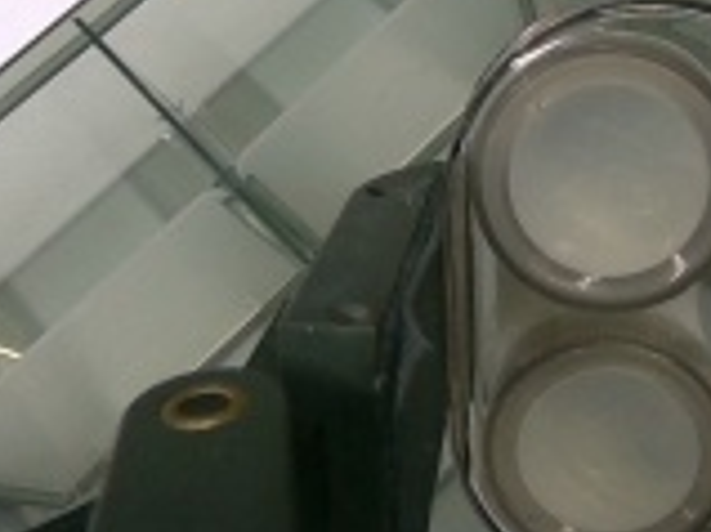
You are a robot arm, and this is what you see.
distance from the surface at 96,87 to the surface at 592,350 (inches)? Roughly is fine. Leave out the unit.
5
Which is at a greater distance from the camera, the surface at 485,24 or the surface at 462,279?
surface at 485,24
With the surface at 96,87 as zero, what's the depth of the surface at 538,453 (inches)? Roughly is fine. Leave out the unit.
-4
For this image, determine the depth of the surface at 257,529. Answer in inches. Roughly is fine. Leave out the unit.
2
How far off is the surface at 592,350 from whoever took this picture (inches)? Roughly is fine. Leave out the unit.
3
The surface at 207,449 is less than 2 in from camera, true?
No
